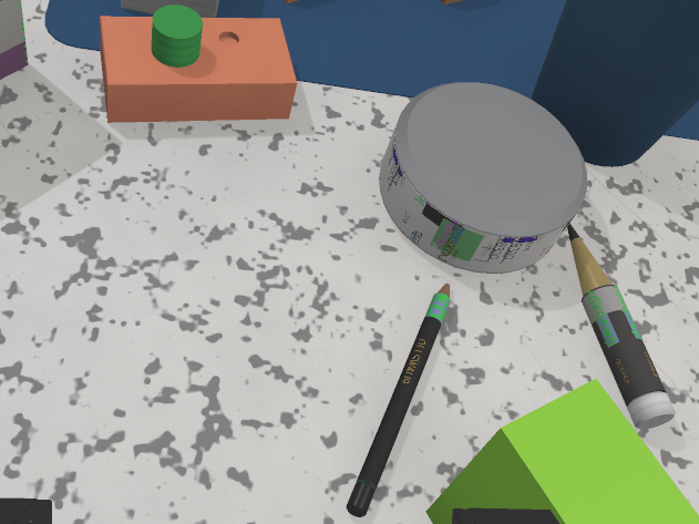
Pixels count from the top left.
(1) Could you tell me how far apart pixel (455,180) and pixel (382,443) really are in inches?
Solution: 4.3
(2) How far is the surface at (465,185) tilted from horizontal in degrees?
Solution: 0
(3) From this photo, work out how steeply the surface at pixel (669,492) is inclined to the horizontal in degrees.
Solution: 0
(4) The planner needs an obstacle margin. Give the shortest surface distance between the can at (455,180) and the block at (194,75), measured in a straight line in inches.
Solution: 1.8
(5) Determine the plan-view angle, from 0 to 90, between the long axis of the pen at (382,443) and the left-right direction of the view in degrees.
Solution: 68
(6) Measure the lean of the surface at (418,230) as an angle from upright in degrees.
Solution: 0
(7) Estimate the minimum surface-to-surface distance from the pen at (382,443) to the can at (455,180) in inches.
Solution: 0.3
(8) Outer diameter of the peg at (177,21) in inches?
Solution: 0.8
